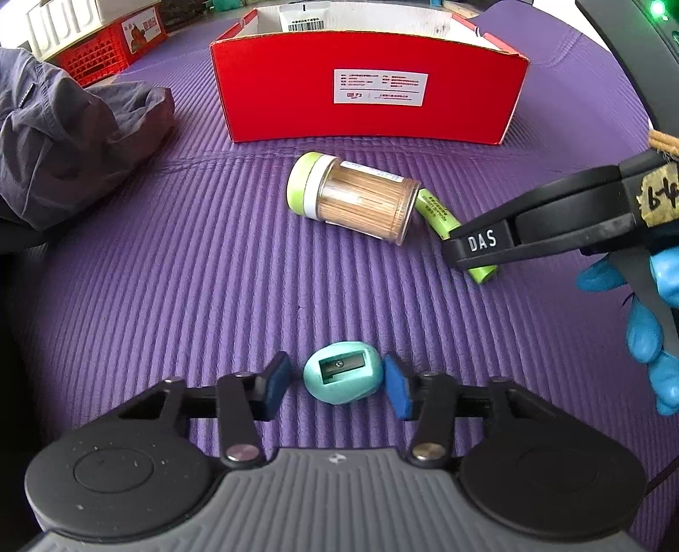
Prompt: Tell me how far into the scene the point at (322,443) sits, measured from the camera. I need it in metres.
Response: From the lens, the point at (322,443) is about 0.148 metres away.

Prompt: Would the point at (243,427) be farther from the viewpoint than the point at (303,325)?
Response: Nope.

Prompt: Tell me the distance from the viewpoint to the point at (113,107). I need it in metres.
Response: The distance between the lens and the point at (113,107) is 0.289 metres.

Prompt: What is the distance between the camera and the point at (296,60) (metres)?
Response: From where the picture was taken, the point at (296,60) is about 0.209 metres away.

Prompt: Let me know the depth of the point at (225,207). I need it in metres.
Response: From the viewpoint of this photo, the point at (225,207) is 0.235 metres away.

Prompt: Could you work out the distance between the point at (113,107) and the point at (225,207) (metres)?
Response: A string stretched from the point at (113,107) to the point at (225,207) would measure 0.270 metres.

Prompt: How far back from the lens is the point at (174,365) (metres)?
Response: From the viewpoint of this photo, the point at (174,365) is 0.168 metres away.

